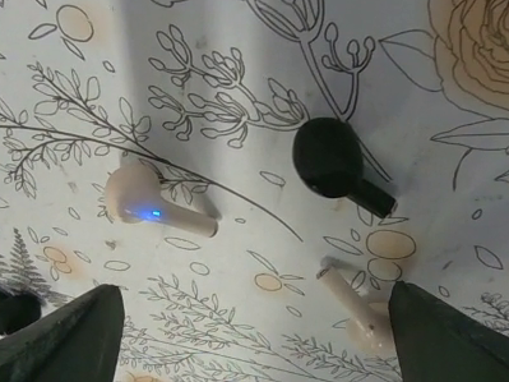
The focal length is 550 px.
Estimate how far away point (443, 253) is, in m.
0.141
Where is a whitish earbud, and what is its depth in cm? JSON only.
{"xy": [135, 205], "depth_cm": 14.2}
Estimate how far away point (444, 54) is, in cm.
10.6
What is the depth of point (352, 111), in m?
0.120
